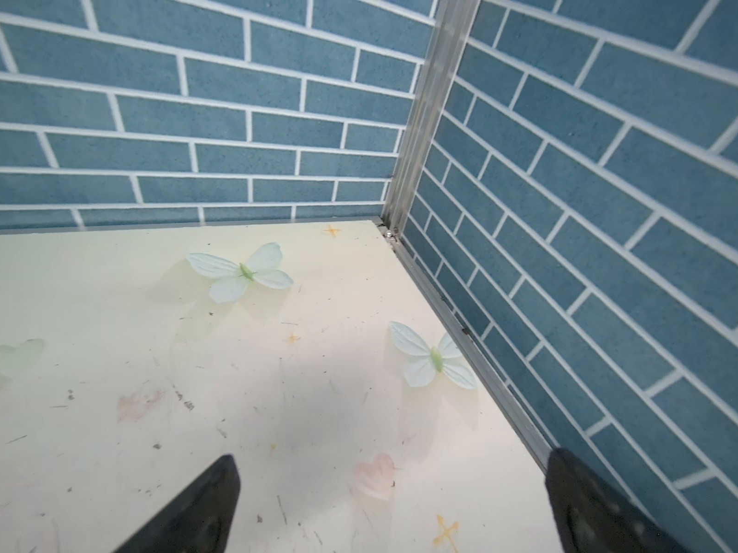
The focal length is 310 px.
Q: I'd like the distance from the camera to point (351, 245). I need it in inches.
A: 18.3 in.
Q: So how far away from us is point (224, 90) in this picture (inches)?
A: 14.5 in.
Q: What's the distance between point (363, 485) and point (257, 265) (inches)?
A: 10.2 in.
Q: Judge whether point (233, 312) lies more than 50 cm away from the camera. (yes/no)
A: No.
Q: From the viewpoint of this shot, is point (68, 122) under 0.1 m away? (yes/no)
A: No.
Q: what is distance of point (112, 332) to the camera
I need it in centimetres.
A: 29.2 cm.
